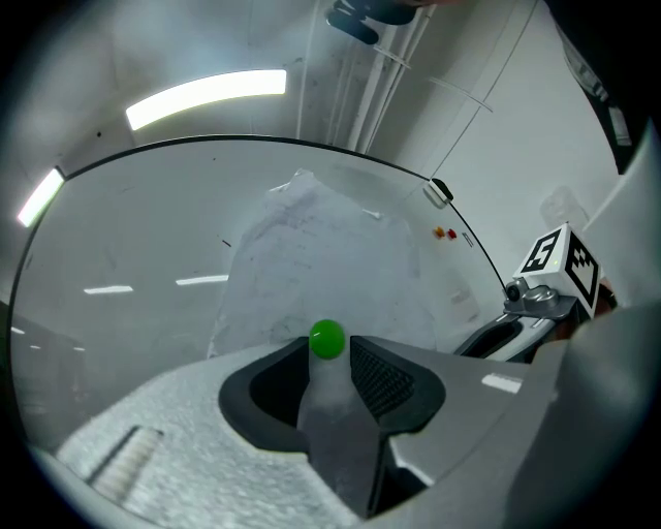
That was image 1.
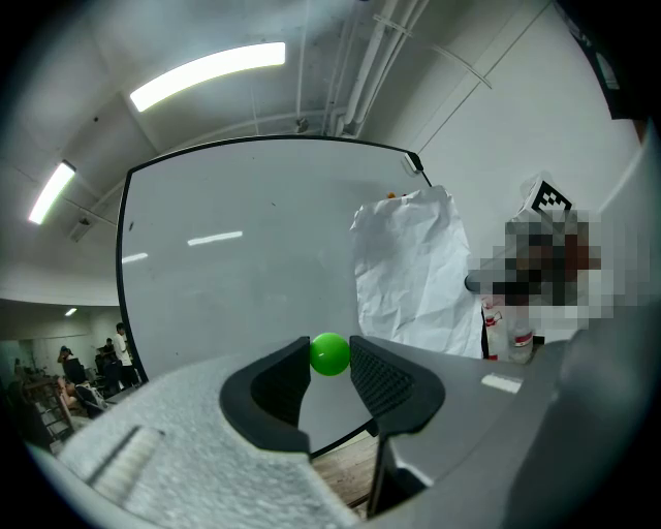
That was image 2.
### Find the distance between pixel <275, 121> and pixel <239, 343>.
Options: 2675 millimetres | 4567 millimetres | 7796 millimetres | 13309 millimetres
2675 millimetres

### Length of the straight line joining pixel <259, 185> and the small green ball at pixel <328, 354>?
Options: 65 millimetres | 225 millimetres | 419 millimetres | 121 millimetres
419 millimetres

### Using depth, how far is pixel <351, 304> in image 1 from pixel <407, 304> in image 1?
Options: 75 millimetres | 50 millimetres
75 millimetres

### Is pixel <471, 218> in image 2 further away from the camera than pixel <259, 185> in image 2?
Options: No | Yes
Yes

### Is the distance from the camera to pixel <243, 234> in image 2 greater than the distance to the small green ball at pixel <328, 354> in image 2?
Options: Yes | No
Yes

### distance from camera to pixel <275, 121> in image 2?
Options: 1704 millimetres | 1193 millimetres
1704 millimetres

